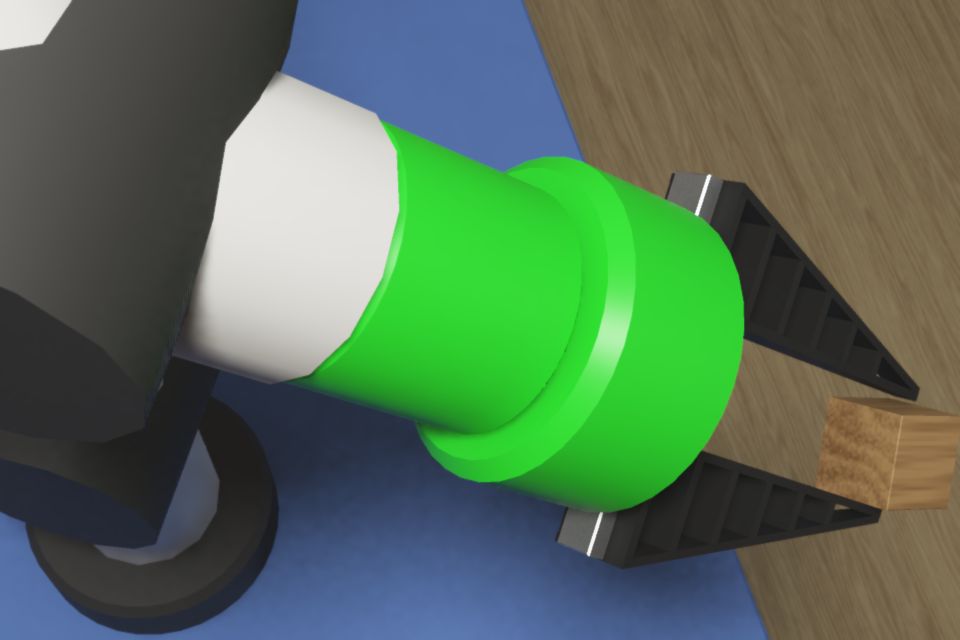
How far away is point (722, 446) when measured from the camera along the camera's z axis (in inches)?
61.98

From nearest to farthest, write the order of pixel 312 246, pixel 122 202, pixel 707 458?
pixel 122 202, pixel 312 246, pixel 707 458

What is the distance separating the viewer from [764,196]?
1691 millimetres

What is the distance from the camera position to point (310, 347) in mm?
357

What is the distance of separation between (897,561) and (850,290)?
27.4cm

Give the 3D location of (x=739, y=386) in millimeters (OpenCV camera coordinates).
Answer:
(246, 63, 1601)

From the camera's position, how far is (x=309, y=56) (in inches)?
35.75

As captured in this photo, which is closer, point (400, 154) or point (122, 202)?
point (122, 202)

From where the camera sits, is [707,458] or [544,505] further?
[544,505]

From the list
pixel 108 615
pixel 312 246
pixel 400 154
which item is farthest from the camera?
pixel 108 615

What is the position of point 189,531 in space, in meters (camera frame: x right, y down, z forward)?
(-0.127, 0.092, 0.739)

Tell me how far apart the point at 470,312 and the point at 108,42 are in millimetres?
104

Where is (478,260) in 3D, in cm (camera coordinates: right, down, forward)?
(0.0, -1.3, 37.0)

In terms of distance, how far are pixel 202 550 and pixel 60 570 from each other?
0.206ft

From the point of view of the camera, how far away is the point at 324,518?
79.4 cm

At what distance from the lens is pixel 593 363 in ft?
1.265

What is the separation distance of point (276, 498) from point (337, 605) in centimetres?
5.7

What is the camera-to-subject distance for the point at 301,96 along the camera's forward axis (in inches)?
13.90

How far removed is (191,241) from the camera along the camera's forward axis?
321 mm

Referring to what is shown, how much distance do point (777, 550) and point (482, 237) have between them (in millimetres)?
1210

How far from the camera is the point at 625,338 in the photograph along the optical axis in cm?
38.5

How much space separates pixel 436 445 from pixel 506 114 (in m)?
0.492
